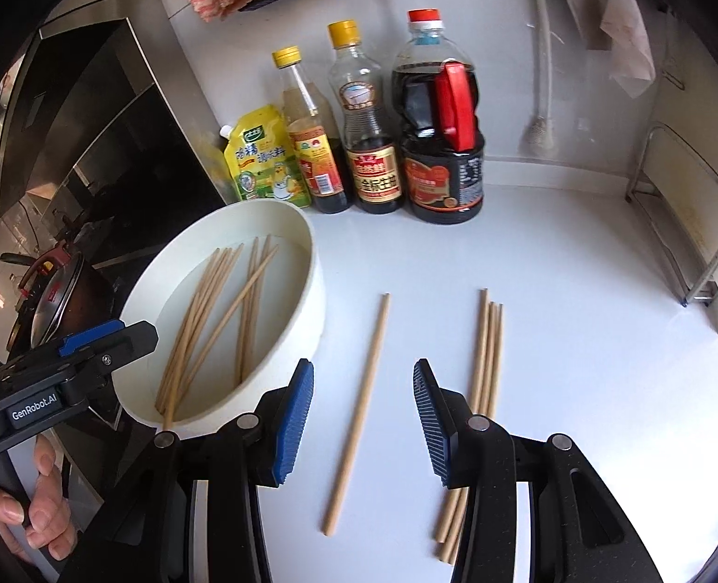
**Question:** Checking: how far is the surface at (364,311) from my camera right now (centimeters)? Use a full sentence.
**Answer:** In camera coordinates, the surface at (364,311) has a depth of 29.6 cm.

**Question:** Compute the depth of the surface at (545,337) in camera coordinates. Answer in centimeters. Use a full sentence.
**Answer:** In camera coordinates, the surface at (545,337) has a depth of 22.9 cm.

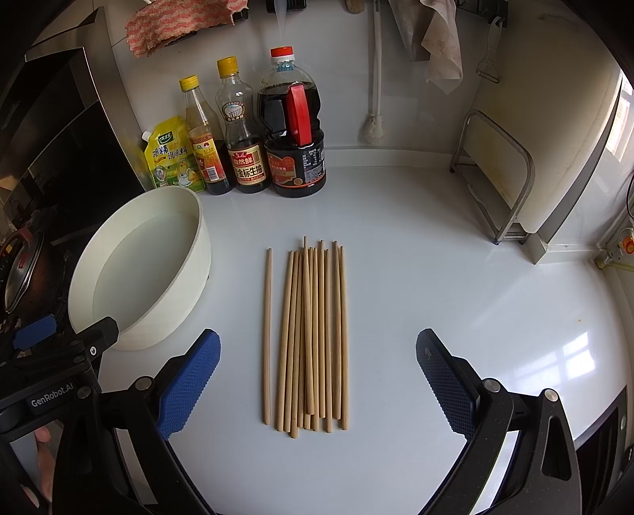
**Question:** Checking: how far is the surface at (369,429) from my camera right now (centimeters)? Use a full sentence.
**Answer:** In camera coordinates, the surface at (369,429) has a depth of 21.4 cm.

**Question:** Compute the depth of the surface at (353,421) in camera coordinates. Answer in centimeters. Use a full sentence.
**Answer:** In camera coordinates, the surface at (353,421) has a depth of 22.1 cm.

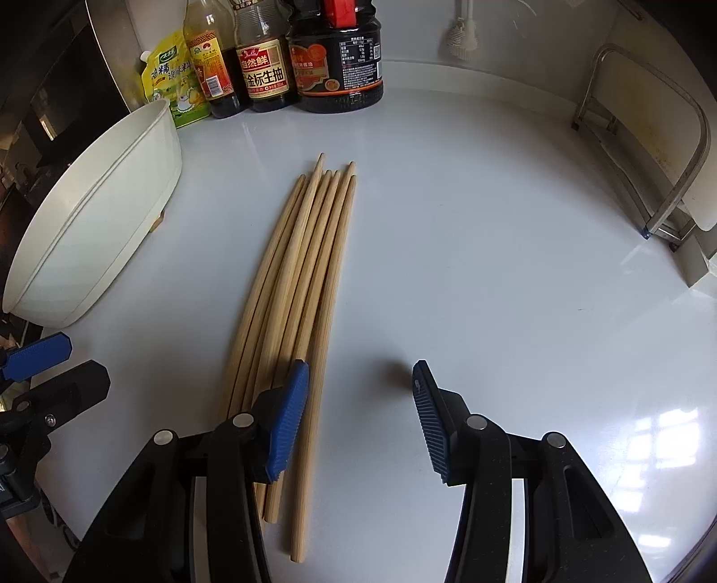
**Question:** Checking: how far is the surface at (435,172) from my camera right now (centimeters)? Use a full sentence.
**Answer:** In camera coordinates, the surface at (435,172) has a depth of 19.2 cm.

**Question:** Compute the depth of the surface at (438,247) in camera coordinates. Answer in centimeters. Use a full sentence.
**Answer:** In camera coordinates, the surface at (438,247) has a depth of 16.0 cm.

